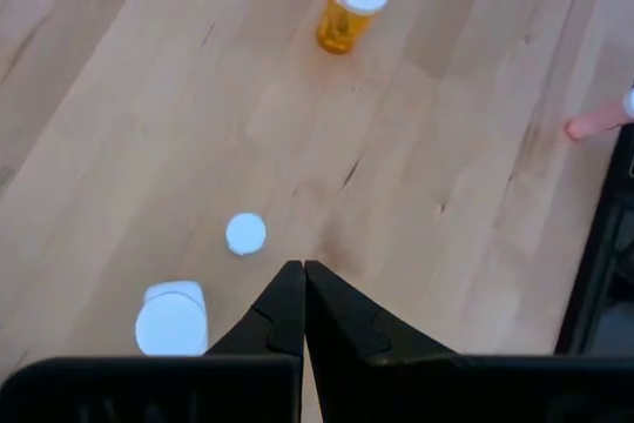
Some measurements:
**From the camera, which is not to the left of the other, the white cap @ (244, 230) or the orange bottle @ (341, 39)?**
The orange bottle

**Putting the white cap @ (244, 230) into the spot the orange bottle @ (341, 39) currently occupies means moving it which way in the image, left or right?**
Right

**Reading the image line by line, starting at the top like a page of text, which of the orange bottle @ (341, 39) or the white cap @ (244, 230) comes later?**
The white cap

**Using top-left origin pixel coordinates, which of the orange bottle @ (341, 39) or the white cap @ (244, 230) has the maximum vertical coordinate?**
The white cap

